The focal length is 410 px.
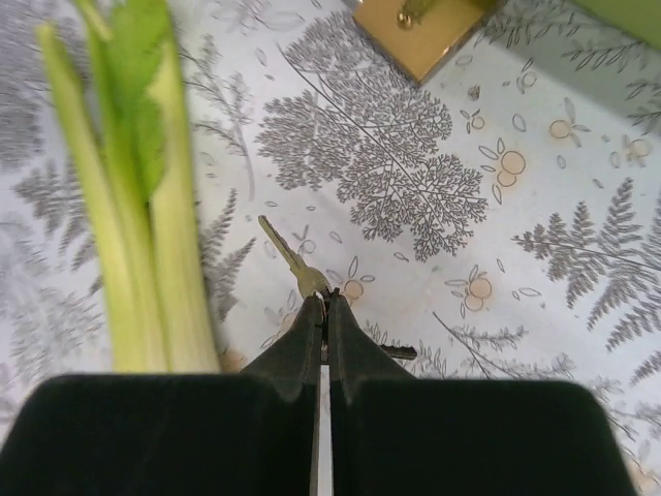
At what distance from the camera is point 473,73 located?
0.611ft

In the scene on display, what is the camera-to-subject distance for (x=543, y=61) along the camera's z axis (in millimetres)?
180

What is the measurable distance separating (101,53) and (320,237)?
0.487 ft

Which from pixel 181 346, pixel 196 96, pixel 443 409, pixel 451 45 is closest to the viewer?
pixel 443 409

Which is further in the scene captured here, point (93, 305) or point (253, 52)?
point (93, 305)

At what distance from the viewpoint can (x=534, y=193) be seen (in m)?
0.18

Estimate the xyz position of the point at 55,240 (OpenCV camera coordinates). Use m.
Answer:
(-0.165, -0.007, 0.240)

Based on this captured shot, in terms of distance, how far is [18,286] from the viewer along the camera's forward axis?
0.25 meters

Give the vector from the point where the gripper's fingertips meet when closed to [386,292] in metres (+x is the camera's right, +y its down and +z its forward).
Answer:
(0.029, 0.001, 0.052)

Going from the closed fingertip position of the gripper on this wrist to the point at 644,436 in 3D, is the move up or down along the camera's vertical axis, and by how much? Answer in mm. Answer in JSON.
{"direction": "down", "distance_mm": 64}

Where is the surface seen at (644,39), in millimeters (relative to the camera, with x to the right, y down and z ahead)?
(130, -88, 167)

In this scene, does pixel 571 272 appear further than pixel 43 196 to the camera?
No

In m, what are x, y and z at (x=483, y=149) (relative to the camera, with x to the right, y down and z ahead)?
(0.071, -0.048, 0.188)

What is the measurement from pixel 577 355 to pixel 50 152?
0.30m

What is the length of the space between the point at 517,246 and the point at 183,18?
20.7 centimetres

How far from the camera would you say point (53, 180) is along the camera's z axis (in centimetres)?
23.8

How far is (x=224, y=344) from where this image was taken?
0.22 metres

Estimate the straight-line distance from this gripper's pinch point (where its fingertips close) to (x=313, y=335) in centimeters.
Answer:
4.6

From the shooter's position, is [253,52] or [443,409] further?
[253,52]

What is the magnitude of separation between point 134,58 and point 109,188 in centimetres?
6.6

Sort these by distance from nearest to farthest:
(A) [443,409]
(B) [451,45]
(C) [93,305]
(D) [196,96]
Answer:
(A) [443,409], (B) [451,45], (D) [196,96], (C) [93,305]

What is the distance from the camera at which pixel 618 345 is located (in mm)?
181

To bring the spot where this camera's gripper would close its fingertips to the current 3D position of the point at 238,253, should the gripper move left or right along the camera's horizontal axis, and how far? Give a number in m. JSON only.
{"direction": "left", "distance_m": 0.048}

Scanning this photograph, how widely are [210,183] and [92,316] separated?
109mm

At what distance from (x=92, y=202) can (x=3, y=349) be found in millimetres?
132

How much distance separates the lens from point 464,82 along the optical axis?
0.614 feet

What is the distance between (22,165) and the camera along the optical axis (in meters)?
0.24
